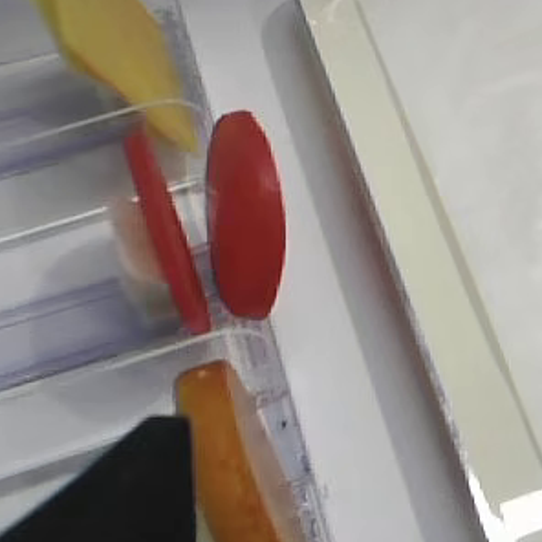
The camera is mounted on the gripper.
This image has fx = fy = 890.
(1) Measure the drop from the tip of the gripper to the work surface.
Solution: 8.9 inches
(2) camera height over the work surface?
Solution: 13.6 inches
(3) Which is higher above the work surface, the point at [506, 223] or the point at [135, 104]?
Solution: The point at [135, 104]
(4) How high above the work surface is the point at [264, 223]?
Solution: 2.7 inches
